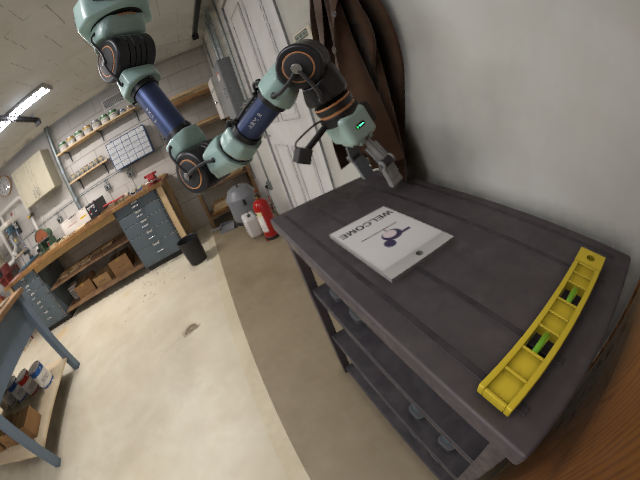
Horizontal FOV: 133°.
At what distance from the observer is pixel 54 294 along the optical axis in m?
2.262

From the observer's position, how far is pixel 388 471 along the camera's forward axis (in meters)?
0.727

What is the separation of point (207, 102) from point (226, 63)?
4.188 ft

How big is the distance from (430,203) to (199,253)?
2.439 m

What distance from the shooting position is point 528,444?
0.160 metres

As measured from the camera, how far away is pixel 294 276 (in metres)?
1.943

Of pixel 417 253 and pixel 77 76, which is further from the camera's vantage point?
pixel 77 76

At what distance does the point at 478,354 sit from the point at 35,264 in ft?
12.778

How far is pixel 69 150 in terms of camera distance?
229.7 centimetres

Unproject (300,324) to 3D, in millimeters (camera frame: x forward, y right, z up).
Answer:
(1525, -111, -483)

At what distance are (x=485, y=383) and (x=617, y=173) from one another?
1.360 feet

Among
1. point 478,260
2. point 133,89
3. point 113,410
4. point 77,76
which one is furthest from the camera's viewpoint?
point 77,76

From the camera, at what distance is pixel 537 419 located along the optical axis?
176 mm

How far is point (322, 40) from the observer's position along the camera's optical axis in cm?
56.4

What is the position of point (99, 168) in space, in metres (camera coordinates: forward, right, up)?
(2.613, -2.770, 0.898)

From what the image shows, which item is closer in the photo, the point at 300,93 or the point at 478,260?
the point at 478,260

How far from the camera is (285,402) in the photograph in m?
1.110

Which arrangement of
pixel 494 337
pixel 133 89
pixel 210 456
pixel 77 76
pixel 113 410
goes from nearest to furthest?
pixel 494 337, pixel 133 89, pixel 210 456, pixel 113 410, pixel 77 76

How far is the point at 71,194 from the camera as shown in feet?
8.056

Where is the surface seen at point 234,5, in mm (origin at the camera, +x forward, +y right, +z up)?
(1269, -552, 1514)

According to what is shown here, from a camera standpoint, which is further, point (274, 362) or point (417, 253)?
point (274, 362)

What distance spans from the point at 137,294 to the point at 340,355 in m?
2.433

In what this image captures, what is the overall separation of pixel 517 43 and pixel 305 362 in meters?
1.432
